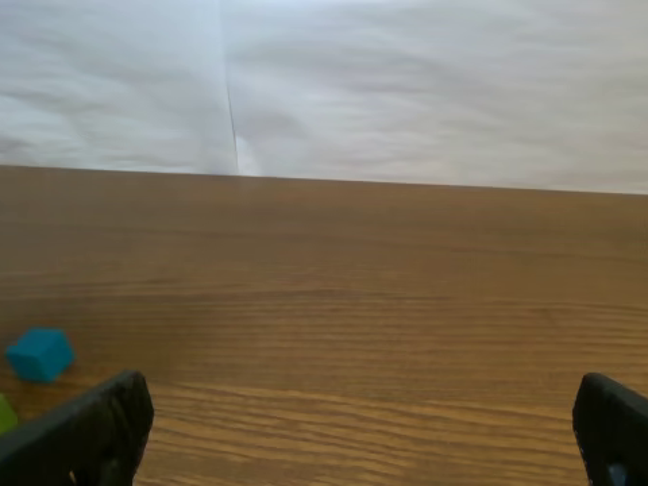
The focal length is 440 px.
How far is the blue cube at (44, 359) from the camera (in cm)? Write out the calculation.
Actual size ≈ 4.0 cm
Endpoints: (23, 334), (58, 376)
Size in pixels = sqrt((58 - 23)^2 + (376 - 334)^2) = 55 px
Distance from the camera = focal length * actual size / size in pixels = 440 * 4.0 / 55 = 32.0 cm
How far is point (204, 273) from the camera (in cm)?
43.7
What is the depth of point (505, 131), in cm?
58.0
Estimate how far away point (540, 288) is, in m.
0.424
